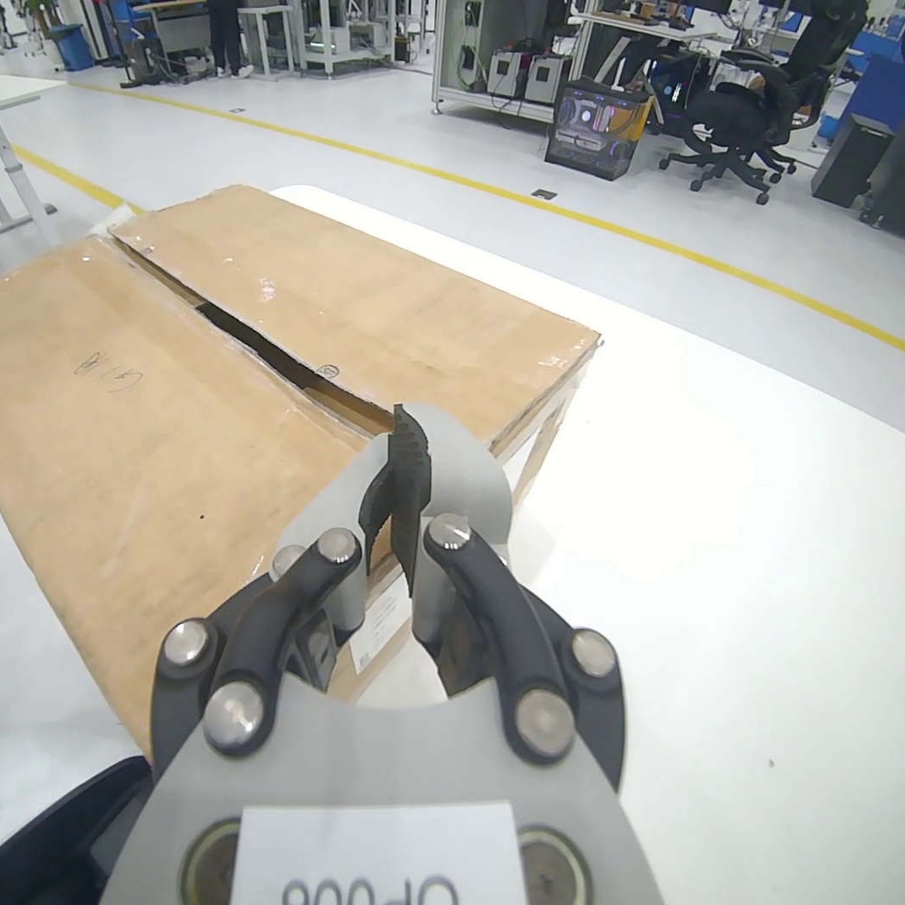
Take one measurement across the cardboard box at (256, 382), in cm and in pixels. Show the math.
Physical size ≈ 23.3 cm
Endpoints: (16, 542), (435, 264)
Size in the image = √((435 − 16)² + (542 − 264)²) = 503 px
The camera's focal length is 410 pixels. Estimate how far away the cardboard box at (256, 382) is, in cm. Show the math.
Distance = focal length × physical size / size in the image = 410 × 23.3 / 503 = 19.0 cm
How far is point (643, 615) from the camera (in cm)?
27.4
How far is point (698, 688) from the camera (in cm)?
24.5
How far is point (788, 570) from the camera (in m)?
0.29
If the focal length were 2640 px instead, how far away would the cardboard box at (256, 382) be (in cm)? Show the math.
Distance = focal length × physical size / size in the image = 2640 × 23.3 / 503 = 122.3 cm
